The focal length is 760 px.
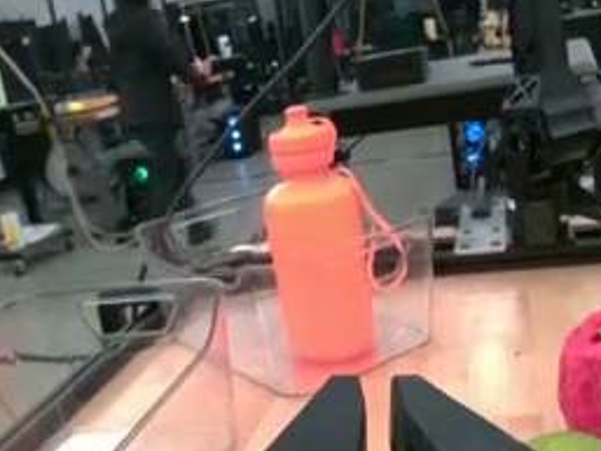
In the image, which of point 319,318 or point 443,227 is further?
point 443,227

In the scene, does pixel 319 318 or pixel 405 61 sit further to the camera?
pixel 405 61

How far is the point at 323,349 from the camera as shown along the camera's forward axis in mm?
574

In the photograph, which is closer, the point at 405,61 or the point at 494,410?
the point at 494,410

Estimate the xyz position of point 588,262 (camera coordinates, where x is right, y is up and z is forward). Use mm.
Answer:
(273, -36, 715)

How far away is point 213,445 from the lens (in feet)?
1.561

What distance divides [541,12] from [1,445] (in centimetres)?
56.8

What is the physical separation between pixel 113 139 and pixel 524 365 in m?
4.340

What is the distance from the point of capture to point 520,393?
498 mm

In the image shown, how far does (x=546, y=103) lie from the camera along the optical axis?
0.696 metres

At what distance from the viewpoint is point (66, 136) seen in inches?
173.17

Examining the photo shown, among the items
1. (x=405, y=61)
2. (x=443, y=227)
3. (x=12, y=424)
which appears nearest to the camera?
(x=12, y=424)

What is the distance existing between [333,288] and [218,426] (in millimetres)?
137

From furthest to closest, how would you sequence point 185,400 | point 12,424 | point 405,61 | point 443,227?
point 405,61
point 443,227
point 12,424
point 185,400

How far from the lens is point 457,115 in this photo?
1149 mm

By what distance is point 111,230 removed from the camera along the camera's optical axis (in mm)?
4577

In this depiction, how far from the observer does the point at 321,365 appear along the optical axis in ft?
1.910

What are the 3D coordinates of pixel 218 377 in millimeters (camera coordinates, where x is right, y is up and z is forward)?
(-53, -98, 484)

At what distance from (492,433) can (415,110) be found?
1.112 meters

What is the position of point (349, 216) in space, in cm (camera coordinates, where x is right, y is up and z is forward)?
(3.6, 0.6, 56.1)

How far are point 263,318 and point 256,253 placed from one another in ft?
0.566

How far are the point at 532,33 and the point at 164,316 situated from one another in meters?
0.425

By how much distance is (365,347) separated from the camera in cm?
58.2
